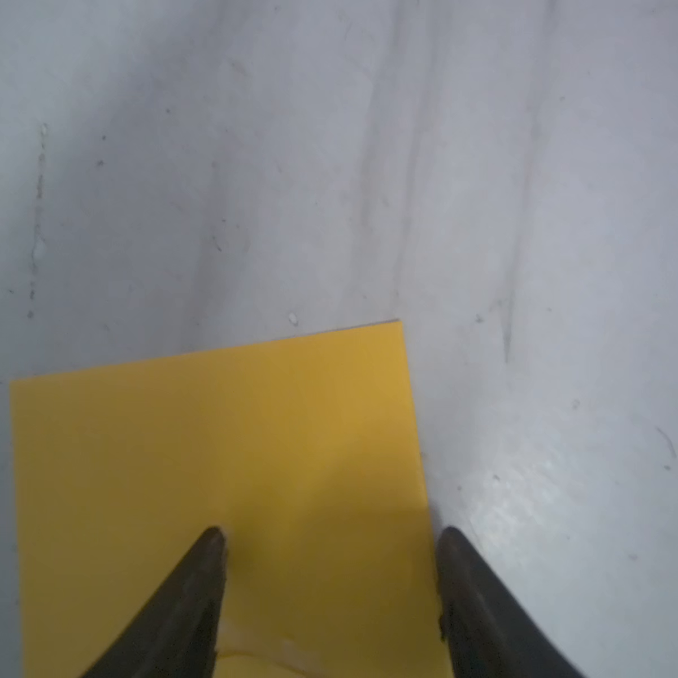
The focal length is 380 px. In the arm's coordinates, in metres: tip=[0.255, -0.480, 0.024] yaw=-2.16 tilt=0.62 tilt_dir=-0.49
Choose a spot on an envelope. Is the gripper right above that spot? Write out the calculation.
Envelope: pixel (212, 439)
Spot straight below the gripper: (335, 543)
Offset right in the picture ≈ -0.033 m
Offset up in the picture ≈ 0.025 m
Picture right, in the arm's axes = (cos(yaw), sin(yaw)) = (cos(-2.16), sin(-2.16)) = (-0.556, -0.831)
Picture up, in the arm's axes = (-sin(yaw), cos(yaw)) = (0.831, -0.556)
Move = offset right · picture right + offset up · picture up = -0.033 · (-0.556, -0.831) + 0.025 · (0.831, -0.556) = (0.039, 0.014) m
Target = tip + move = (0.255, -0.480) + (0.039, 0.014) = (0.294, -0.466) m
Length of the move = √(0.039² + 0.014²) = 0.041 m
Lined up (within 0.02 m)? 0.041 ≥ 0.02, so no
